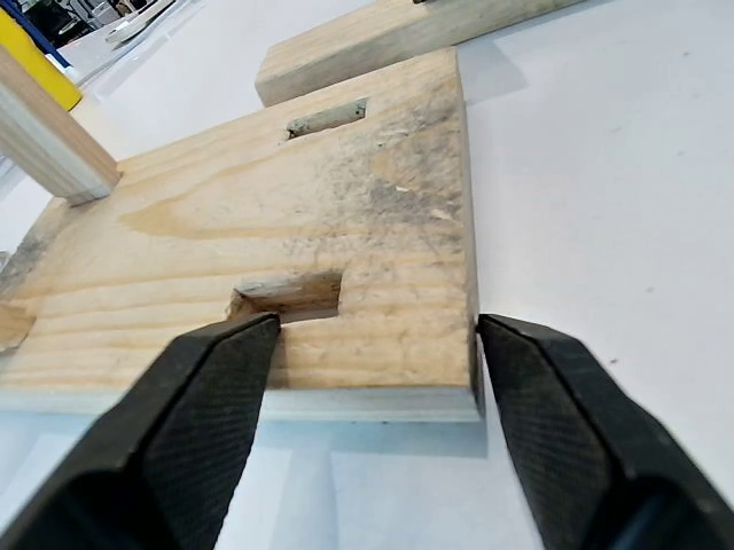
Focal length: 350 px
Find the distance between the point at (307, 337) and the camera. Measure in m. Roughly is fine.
0.10
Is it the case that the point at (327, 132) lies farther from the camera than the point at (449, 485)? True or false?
True.
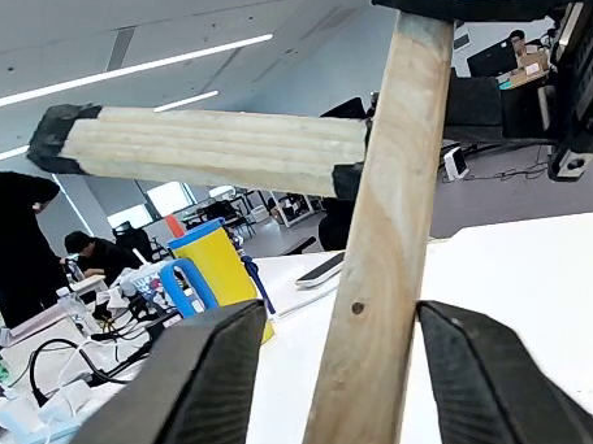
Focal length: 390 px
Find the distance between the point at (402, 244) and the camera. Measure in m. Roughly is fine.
0.10
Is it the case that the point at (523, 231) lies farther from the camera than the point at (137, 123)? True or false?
True.
